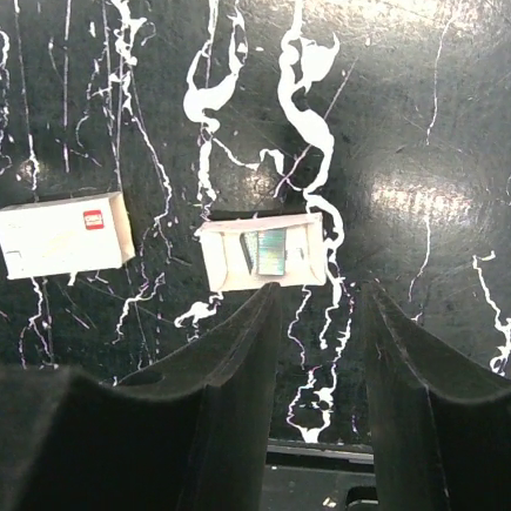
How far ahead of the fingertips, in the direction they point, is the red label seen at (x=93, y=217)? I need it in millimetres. Approximately 49 mm.
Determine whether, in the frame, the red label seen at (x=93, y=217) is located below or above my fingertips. Above.
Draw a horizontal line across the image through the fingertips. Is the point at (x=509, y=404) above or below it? Below.
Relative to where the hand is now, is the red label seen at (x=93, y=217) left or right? Left.
